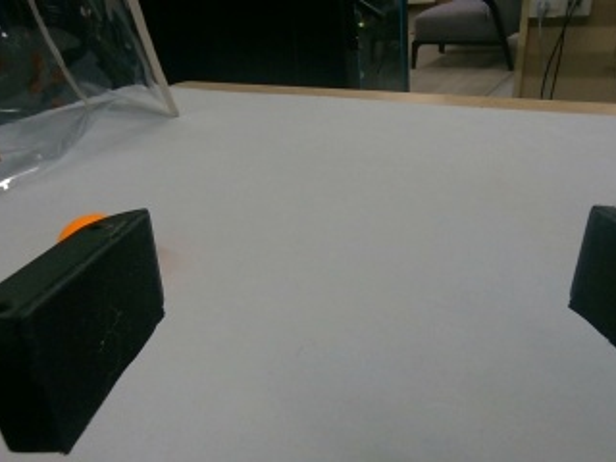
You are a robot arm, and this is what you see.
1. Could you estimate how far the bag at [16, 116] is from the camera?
16.0 inches
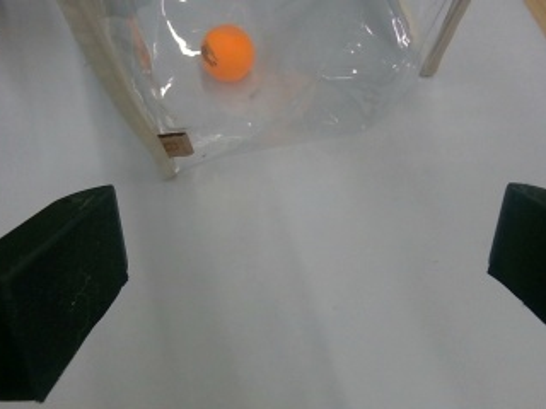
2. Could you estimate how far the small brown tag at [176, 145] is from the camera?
9.5 inches
